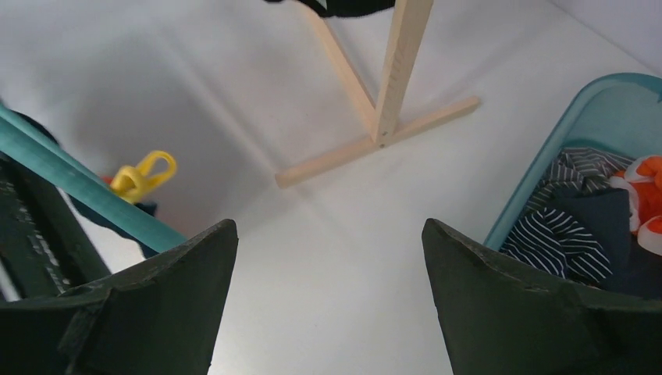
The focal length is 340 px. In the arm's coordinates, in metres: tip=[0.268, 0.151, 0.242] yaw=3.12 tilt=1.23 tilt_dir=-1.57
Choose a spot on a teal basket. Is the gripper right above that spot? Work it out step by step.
Teal basket: pixel (610, 121)
Going straight down, the gripper lands at: (342, 273)
Offset right in the picture ≈ 0.317 m
Offset up in the picture ≈ 0.170 m
Picture right, in the arm's axes = (cos(yaw), sin(yaw)) = (cos(3.12), sin(3.12)) = (-1.000, 0.022)
Picture up, in the arm's axes = (-sin(yaw), cos(yaw)) = (-0.022, -1.000)
Move = offset right · picture right + offset up · picture up = 0.317 · (-1.000, 0.022) + 0.170 · (-0.022, -1.000) = (-0.321, -0.163) m
New position = tip + move = (0.268, 0.151) + (-0.321, -0.163) = (-0.053, -0.012) m
Distance to move = √((-0.321)² + (-0.163)²) = 0.360 m
Lined up (within 0.02 m)? 0.360 ≥ 0.02, so no
